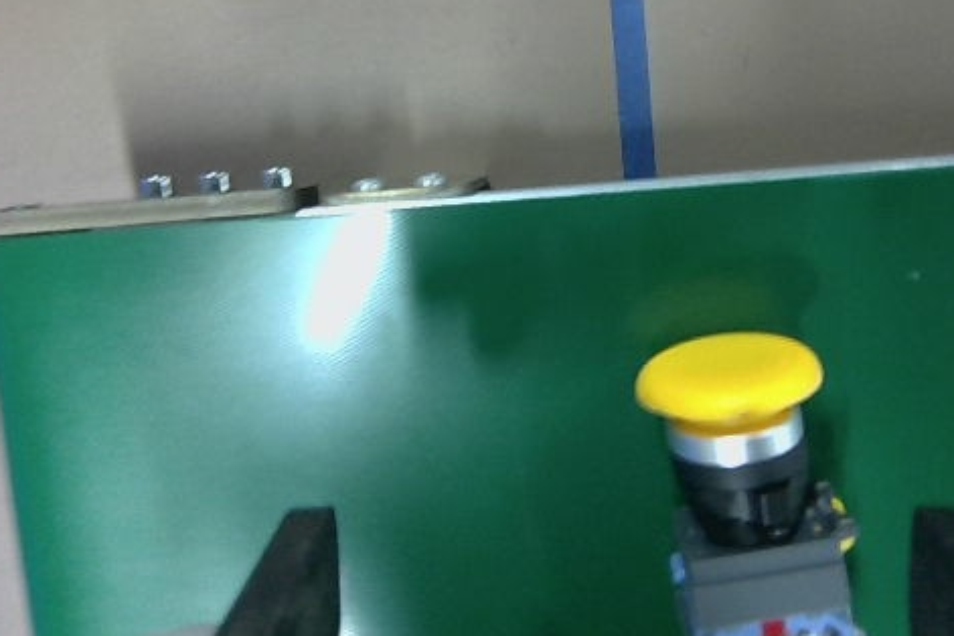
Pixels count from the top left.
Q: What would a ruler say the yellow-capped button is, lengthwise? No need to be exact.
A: roughly 4 cm
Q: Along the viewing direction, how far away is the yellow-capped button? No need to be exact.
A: roughly 21 cm
